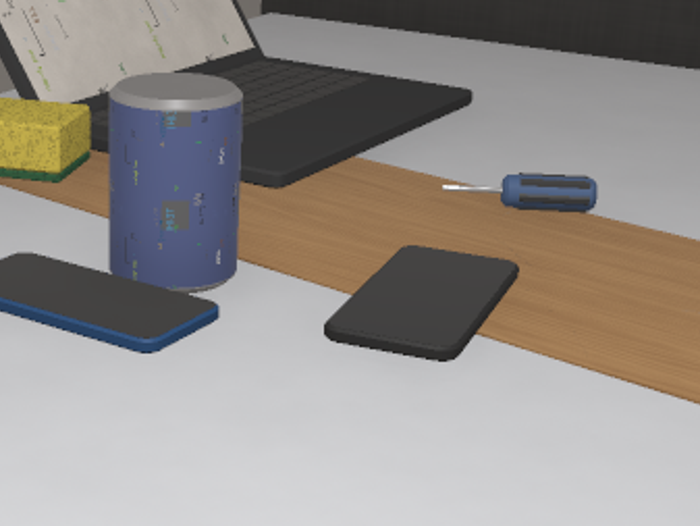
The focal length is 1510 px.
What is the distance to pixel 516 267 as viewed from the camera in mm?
887

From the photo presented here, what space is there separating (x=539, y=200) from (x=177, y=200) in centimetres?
28.7

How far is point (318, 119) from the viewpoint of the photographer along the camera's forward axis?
1.17 meters

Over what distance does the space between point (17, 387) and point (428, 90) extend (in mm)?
642

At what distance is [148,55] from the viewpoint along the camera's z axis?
1247mm

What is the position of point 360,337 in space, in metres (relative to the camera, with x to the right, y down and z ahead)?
(0.005, 0.038, 0.778)

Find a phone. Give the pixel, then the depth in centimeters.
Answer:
(86, 302), 79.8 centimeters

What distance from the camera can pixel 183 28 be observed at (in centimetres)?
129.8

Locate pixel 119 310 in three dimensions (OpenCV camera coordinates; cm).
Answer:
(-12.1, 2.5, 79.0)

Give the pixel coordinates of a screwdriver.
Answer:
(541, 192)

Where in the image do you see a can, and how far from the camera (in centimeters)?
[175,179], 81.4 centimeters

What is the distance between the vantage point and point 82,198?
0.99 meters

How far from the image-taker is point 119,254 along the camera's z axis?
33.11 inches

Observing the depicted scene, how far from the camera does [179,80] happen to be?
84.8 centimetres

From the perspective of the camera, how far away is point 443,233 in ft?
3.16
